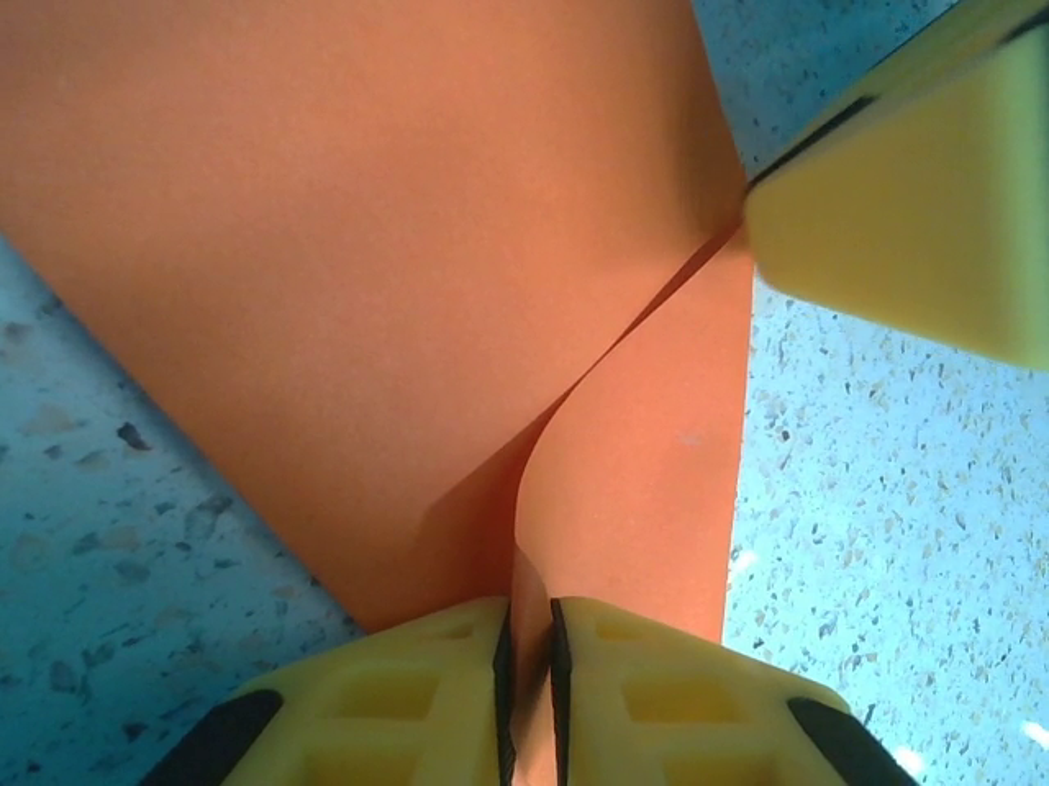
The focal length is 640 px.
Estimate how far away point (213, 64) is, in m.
0.072
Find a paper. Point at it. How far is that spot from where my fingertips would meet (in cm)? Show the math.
Where the fingertips would meet: at (533, 626), depth ≈ 9.3 cm
Paper: at (358, 230), depth ≈ 8.0 cm
Forward = object depth - fingertip depth = 8.0 - 9.3 = -1.3 cm
Right of the fingertips ≈ -2.2 cm
Down from the fingertips ≈ -5.4 cm
Distance = √(forward² + right² + down²) = √((-1.3)² + (-2.2)² + (-5.4)²) = 6.0 cm
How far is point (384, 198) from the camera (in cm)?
8.1
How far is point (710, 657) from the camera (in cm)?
7.0
